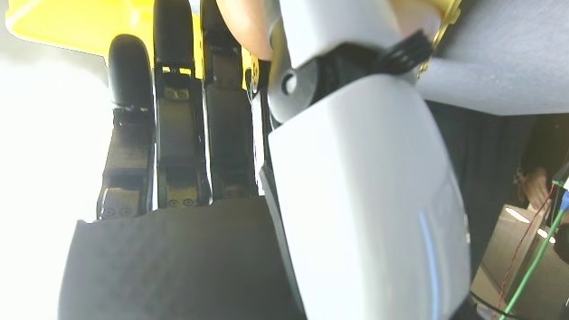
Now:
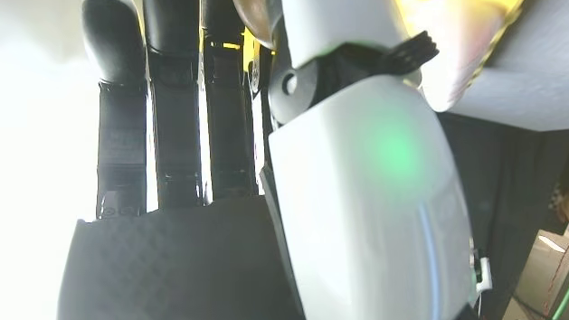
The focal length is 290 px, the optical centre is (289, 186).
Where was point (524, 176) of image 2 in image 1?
[488, 158]
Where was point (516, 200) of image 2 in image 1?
[481, 181]
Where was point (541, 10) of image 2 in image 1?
[482, 0]
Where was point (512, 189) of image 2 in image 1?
[476, 170]
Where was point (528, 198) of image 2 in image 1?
[492, 179]
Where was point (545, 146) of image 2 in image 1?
[509, 128]
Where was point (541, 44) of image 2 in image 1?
[488, 36]
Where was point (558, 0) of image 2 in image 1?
out of view
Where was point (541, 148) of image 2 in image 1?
[504, 129]
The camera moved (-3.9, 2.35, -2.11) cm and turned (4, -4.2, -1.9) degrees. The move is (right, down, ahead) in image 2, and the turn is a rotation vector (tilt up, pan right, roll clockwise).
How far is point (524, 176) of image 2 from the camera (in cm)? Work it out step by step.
Same point in image 1: (488, 158)
Lens distortion: too large to triangulate
Estimated depth ~ 86.5 cm
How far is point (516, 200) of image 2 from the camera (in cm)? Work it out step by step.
Same point in image 1: (481, 181)
Lens distortion: too large to triangulate
Estimated depth ~ 88.0 cm
